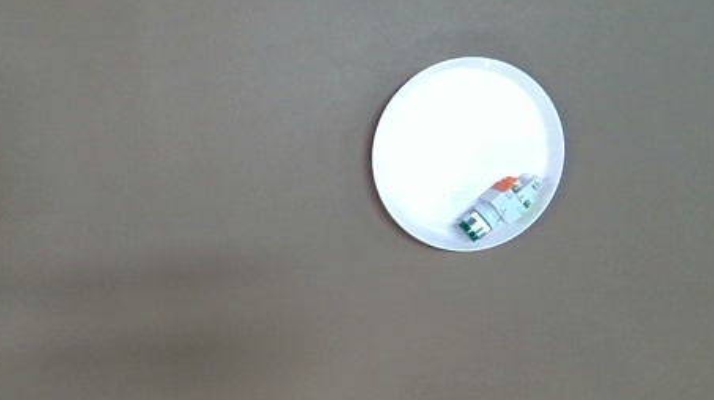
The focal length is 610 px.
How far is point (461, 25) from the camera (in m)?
0.580
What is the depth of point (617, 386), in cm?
63.6
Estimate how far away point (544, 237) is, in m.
0.611
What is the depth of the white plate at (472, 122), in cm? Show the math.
Actual size ≈ 18.3 cm
Edge pixels: (468, 57), (468, 249)
Size in the image = 249 - 57 = 192 px
Depth = focal length * actual size / size in the image = 610 * 18.3 / 192 = 58.1 cm
